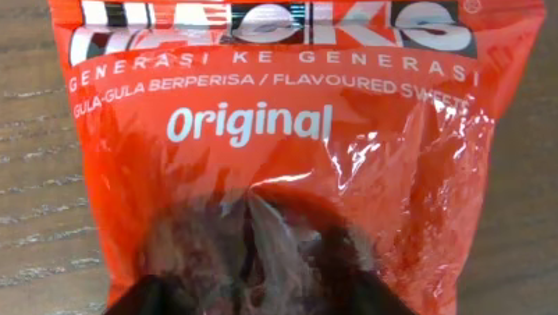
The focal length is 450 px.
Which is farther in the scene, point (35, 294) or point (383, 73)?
point (35, 294)

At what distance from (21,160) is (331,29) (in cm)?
9.0

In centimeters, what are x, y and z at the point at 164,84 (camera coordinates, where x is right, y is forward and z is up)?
(-2.2, 8.7, 1.4)

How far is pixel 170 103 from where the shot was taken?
0.086m

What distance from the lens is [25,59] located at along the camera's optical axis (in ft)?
0.402

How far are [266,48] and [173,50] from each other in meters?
0.019

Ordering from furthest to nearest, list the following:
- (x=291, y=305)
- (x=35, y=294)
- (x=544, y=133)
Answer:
(x=544, y=133)
(x=35, y=294)
(x=291, y=305)

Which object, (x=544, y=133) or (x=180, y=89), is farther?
(x=544, y=133)

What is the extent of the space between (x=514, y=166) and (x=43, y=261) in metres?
0.133

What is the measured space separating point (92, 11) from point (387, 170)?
0.231ft

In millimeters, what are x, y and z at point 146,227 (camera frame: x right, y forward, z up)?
(-26, 87, -14)

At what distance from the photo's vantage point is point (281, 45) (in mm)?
90

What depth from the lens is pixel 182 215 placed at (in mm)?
85

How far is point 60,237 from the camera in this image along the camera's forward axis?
11.8 centimetres

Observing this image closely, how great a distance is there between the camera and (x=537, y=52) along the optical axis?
0.138 metres

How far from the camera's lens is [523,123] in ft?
0.443

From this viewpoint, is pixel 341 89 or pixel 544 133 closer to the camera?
pixel 341 89

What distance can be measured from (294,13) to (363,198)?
0.041 metres

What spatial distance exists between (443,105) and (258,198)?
0.136 ft

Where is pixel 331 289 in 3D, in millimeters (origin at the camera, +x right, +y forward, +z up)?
(10, 85, -24)

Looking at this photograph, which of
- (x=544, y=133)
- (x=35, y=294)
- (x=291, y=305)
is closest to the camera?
(x=291, y=305)

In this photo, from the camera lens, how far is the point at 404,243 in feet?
0.295

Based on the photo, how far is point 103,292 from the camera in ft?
0.384
